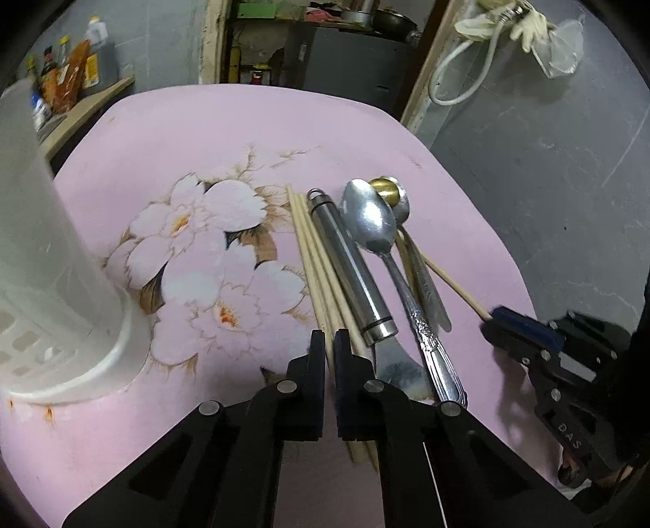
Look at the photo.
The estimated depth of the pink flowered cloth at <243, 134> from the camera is 0.207 m.
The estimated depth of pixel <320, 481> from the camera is 0.086 m.
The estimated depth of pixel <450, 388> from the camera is 0.121 m.
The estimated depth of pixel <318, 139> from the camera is 0.229 m.
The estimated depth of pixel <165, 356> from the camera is 0.101 m.
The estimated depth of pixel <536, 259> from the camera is 0.507 m.
